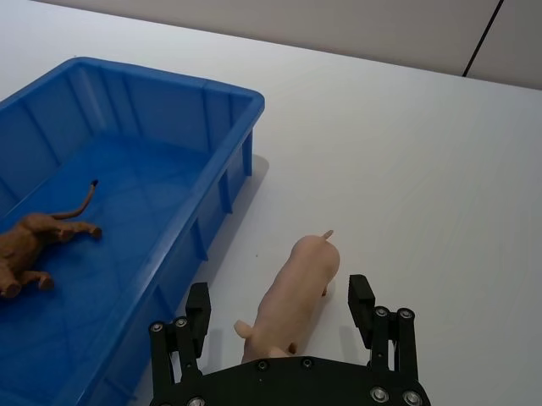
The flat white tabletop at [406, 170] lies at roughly 314 mm from the camera.
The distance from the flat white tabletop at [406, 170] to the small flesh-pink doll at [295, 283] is 191 mm.
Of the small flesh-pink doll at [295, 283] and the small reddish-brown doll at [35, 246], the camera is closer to the small flesh-pink doll.
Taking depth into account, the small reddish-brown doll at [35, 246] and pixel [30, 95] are 117 mm apart.
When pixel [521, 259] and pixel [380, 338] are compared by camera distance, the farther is pixel [521, 259].
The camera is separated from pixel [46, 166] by 276 mm.
